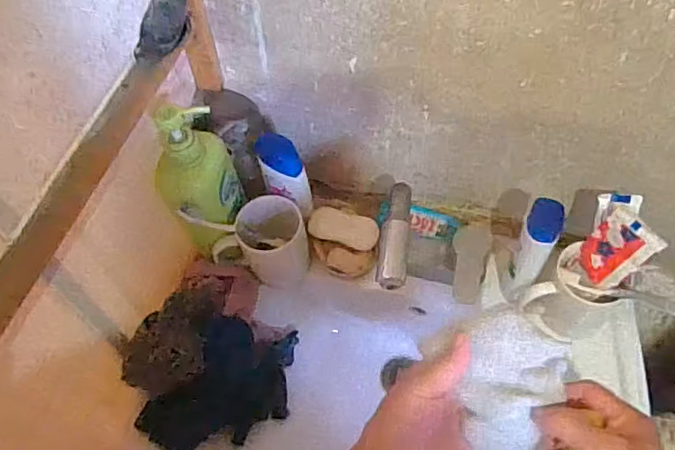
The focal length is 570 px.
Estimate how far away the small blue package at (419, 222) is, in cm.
77.1
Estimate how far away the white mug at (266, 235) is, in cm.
72.2
